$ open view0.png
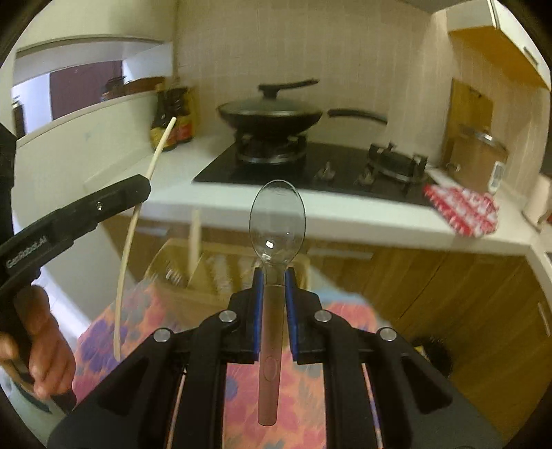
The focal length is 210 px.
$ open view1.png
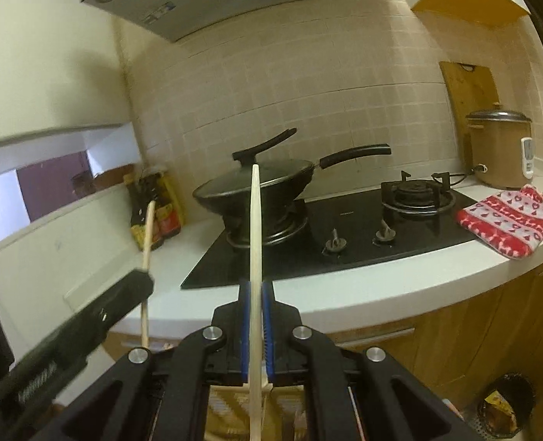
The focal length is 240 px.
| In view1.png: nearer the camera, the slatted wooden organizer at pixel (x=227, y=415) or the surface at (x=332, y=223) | The slatted wooden organizer at pixel (x=227, y=415) |
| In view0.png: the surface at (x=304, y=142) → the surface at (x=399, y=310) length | 0.618 m |
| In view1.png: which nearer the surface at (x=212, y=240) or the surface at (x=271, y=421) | The surface at (x=271, y=421) |
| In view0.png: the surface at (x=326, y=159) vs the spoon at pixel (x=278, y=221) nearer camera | The spoon at pixel (x=278, y=221) |
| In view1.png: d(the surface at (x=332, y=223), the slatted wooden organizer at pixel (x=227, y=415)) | 0.463 m |
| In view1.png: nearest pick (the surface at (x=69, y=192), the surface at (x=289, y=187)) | The surface at (x=289, y=187) |
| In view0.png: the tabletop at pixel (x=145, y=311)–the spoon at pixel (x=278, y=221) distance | 0.332 m |
